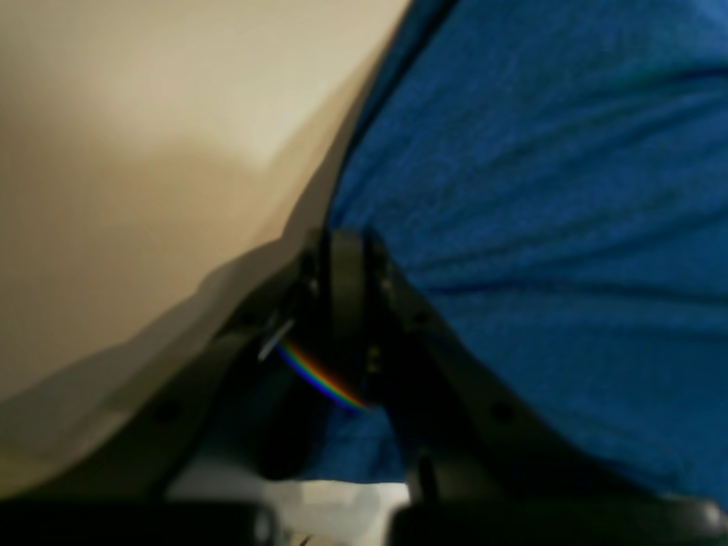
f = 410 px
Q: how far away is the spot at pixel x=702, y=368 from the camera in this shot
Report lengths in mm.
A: 151 millimetres.
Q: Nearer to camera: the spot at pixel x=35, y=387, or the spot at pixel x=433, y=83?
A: The spot at pixel x=35, y=387.
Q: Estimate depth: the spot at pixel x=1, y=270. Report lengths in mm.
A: 92 millimetres.
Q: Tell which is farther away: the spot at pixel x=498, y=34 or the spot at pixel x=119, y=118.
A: The spot at pixel x=498, y=34.
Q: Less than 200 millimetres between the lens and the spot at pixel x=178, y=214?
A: Yes.
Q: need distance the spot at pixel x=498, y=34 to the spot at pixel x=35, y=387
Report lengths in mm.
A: 165 millimetres.
